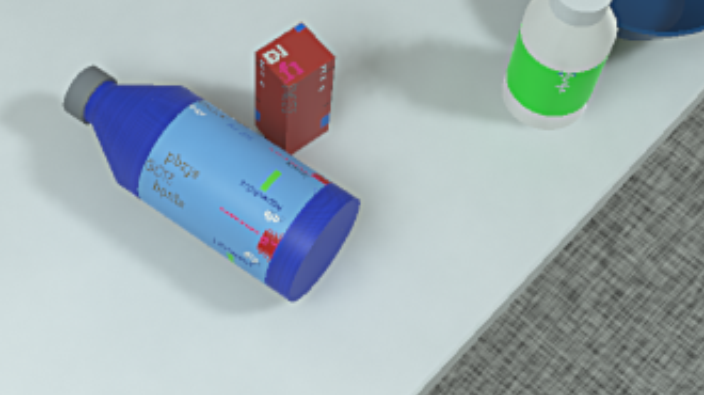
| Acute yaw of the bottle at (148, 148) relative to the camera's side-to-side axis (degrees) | 35 |
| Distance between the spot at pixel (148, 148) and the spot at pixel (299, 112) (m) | 0.085 |
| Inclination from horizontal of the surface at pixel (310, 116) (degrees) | 90 |
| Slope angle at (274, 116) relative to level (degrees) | 90 |
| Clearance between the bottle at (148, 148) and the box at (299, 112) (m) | 0.013 |
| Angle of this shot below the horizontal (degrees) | 62 |
